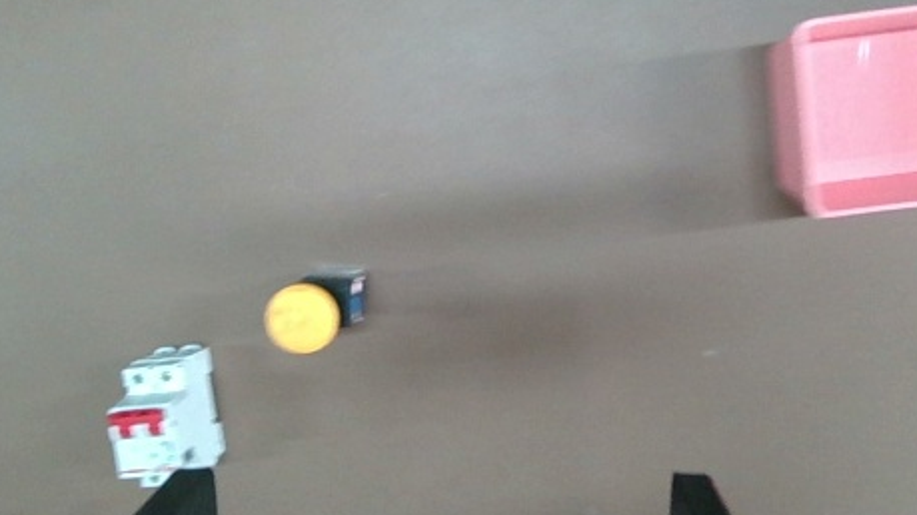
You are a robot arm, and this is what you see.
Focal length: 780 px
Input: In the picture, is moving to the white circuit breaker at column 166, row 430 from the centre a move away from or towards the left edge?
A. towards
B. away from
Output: A
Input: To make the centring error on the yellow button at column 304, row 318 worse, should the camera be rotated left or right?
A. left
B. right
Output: B
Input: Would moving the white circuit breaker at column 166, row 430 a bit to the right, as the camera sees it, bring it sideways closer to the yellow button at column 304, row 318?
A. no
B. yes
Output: B
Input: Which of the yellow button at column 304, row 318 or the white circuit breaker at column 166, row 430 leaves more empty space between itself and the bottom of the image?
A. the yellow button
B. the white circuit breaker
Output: A
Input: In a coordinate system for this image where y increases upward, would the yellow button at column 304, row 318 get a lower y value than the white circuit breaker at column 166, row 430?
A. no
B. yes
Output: A
